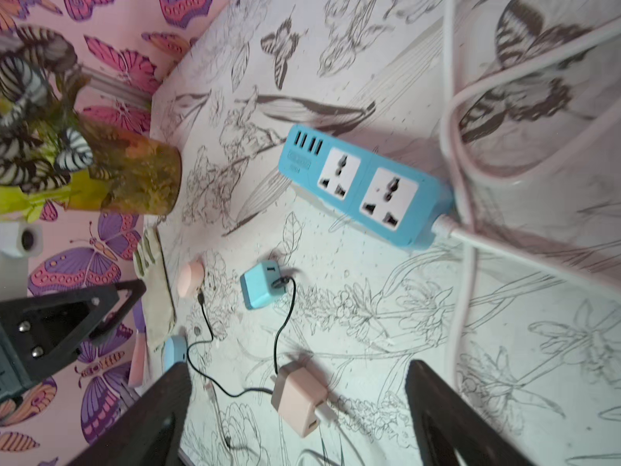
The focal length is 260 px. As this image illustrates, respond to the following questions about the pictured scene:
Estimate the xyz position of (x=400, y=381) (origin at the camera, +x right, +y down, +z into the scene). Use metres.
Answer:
(0.068, 0.105, 0.206)

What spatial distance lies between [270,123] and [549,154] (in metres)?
0.273

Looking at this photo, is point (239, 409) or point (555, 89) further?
point (239, 409)

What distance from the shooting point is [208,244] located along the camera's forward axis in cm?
41.9

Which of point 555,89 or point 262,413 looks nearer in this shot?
point 555,89

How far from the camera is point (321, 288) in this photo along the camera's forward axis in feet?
0.857

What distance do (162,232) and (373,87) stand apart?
1.692 ft

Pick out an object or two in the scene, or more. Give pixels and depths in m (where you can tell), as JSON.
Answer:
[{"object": "pink oval case", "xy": [190, 278], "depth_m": 0.403}, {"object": "pink adapter", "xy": [300, 397], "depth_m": 0.235}, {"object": "white cord", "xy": [462, 237]}]

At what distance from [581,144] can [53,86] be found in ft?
1.795

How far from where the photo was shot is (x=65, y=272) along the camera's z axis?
59.9cm

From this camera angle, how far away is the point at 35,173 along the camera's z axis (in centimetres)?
32.4

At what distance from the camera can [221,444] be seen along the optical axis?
358 mm

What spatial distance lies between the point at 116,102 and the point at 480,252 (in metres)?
0.874

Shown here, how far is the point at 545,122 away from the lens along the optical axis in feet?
0.529

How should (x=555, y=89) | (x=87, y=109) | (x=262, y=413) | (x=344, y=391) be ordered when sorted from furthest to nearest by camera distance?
(x=87, y=109) > (x=262, y=413) > (x=344, y=391) > (x=555, y=89)

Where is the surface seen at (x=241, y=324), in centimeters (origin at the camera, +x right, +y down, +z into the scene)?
(-9.4, 11.3, 34.6)

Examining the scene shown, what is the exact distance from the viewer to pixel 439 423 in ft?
0.259

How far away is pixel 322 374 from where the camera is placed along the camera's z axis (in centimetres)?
25.4
